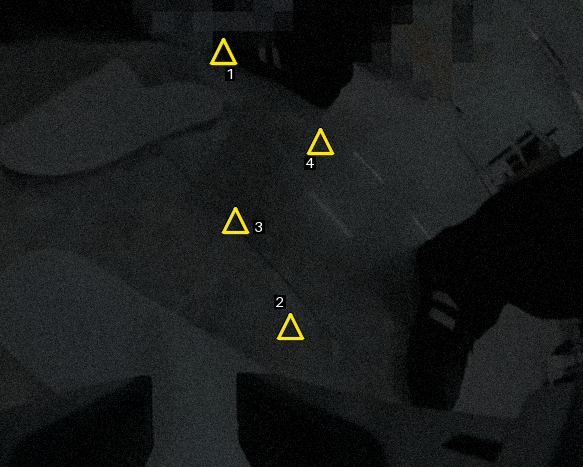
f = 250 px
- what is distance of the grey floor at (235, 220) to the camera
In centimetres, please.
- 24.0 cm
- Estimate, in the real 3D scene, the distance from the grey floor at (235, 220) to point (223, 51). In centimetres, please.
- 39.2 cm
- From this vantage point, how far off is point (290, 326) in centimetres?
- 22.0 cm
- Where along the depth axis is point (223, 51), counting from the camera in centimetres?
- 42.0 cm
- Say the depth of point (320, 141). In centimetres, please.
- 42.5 cm
